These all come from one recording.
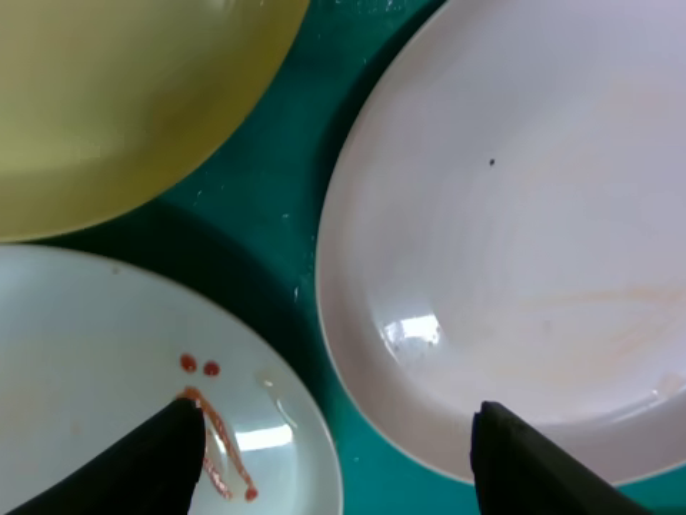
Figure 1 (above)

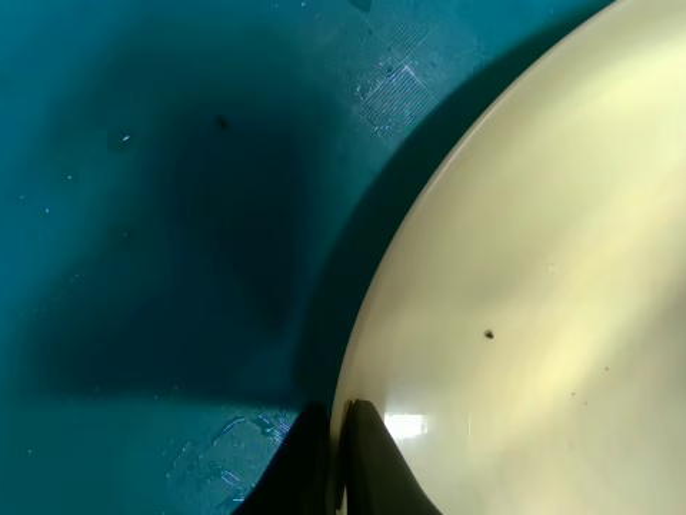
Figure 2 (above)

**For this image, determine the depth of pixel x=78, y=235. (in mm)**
Along the camera's viewing axis, pixel x=78, y=235 is 87 millimetres out.

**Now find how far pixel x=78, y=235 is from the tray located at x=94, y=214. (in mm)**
Taking depth into account, the tray located at x=94, y=214 and pixel x=78, y=235 are 5 millimetres apart.

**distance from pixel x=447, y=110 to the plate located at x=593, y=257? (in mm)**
In the real scene, pixel x=447, y=110 and the plate located at x=593, y=257 are separated by 45 millimetres, point to point.

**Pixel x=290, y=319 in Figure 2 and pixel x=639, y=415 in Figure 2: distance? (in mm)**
The 3D distance between pixel x=290, y=319 in Figure 2 and pixel x=639, y=415 in Figure 2 comes to 87 millimetres.

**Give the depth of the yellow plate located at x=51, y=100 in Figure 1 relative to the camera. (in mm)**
From where the picture was taken, the yellow plate located at x=51, y=100 in Figure 1 is about 122 millimetres away.

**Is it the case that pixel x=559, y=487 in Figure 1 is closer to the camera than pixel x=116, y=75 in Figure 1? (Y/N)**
Y

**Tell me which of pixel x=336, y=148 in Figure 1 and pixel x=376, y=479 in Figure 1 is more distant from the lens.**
Of pixel x=336, y=148 in Figure 1 and pixel x=376, y=479 in Figure 1, the more remote from the camera is pixel x=376, y=479 in Figure 1.

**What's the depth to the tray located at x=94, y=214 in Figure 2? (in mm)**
The tray located at x=94, y=214 in Figure 2 appears at a camera distance of 87 millimetres.

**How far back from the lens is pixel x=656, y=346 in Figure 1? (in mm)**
Pixel x=656, y=346 in Figure 1 sits 177 millimetres from the camera.

